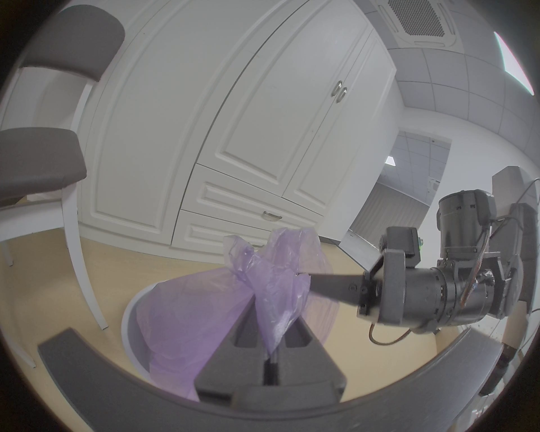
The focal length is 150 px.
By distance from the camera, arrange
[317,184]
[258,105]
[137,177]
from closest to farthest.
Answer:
[137,177] < [258,105] < [317,184]

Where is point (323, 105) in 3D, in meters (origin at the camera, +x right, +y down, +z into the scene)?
(0.244, -0.503, 0.539)

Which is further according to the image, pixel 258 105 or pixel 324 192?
pixel 324 192

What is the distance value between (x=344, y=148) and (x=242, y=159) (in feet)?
1.92

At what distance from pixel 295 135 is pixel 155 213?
24.99 inches

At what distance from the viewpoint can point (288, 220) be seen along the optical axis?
0.78 m

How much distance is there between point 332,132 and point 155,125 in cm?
74.1

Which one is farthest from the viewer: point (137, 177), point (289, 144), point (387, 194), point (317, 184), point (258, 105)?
point (387, 194)

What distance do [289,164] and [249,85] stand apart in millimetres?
352

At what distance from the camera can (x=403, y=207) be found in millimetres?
4752

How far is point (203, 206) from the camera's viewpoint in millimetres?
536

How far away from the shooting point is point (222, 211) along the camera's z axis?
0.58m

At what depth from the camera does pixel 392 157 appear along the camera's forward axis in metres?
3.45

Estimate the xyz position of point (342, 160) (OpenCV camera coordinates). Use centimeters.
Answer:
(42.0, -32.1, 75.4)

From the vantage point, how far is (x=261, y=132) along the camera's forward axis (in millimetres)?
500

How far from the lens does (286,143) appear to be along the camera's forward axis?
1.853 feet

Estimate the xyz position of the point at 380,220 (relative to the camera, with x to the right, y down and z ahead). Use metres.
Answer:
(4.909, 0.157, 5.521)

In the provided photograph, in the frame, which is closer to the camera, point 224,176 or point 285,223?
point 224,176

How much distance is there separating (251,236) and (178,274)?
0.38 m

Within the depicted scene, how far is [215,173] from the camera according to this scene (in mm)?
498

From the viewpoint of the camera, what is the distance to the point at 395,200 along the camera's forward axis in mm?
5047

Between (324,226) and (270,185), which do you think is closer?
(270,185)

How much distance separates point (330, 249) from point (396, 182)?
517.8 cm
